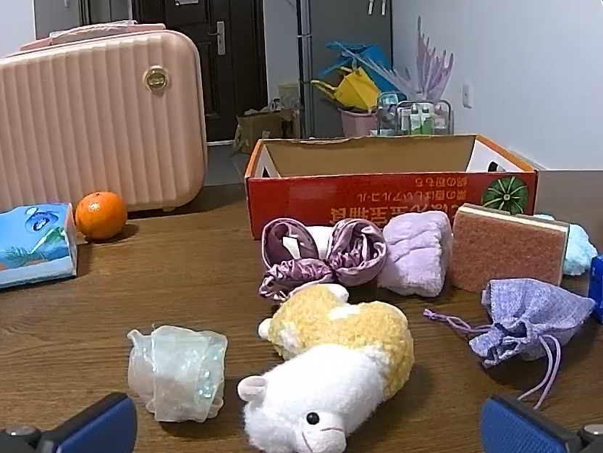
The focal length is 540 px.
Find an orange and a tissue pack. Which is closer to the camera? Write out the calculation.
Orange: at (100, 215), depth ≈ 61.2 cm
Tissue pack: at (14, 248), depth ≈ 49.5 cm
Comparison: 49.5 < 61.2
Closer to the camera: tissue pack
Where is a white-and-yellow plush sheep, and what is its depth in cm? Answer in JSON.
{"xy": [332, 371], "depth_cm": 29.5}
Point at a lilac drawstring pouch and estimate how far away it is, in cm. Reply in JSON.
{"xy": [528, 320], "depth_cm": 32.2}
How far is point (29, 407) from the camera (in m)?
0.34
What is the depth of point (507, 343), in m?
0.33
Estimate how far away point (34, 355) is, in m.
0.40
